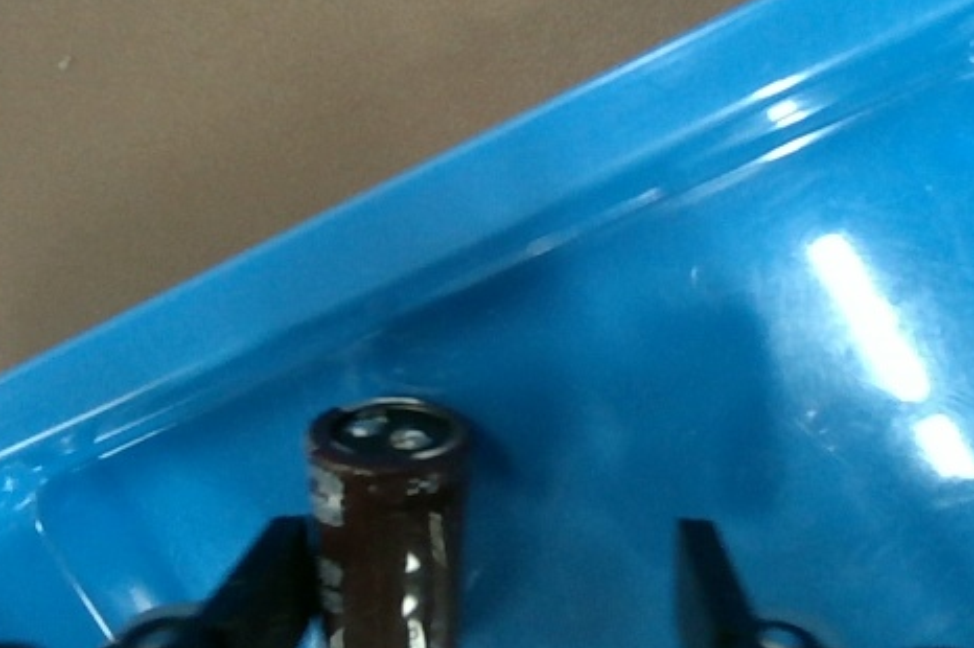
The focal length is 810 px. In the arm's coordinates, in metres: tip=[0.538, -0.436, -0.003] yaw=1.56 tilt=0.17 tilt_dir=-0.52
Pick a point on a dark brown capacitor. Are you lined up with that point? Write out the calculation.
Dark brown capacitor: pixel (385, 580)
Going straight down, the gripper lands at: (495, 568)
Error right in the image ≈ -0.013 m
Error up in the image ≈ 0.019 m
Image right, in the arm's axes = (cos(yaw), sin(yaw)) = (cos(1.56), sin(1.56)) = (0.011, 1.000)
Image up, in the arm's axes = (-sin(yaw), cos(yaw)) = (-1.000, 0.011)
Move = error right · image right + error up · image up = -0.013 · (0.011, 1.000) + 0.019 · (-1.000, 0.011) = (-0.019, -0.013) m
Target = tip + move = (0.538, -0.436) + (-0.019, -0.013) = (0.519, -0.449) m
Distance to move = √((-0.019)² + (-0.013)²) = 0.023 m
Lined up (within 0.02 m)? 0.023 ≥ 0.02, so no
